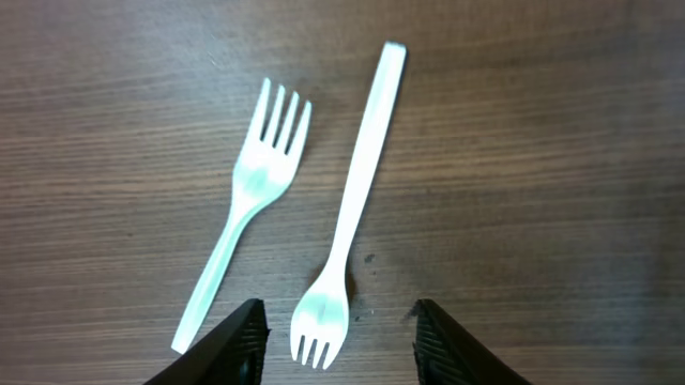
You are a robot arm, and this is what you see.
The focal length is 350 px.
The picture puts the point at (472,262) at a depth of 163 mm.
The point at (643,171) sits 142 mm from the camera.
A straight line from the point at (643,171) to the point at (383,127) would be 109 mm long.
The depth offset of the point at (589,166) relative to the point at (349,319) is -37 mm.
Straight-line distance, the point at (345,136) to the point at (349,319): 94 mm.
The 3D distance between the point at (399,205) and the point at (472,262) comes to 44 mm.
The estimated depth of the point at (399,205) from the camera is 160 mm.
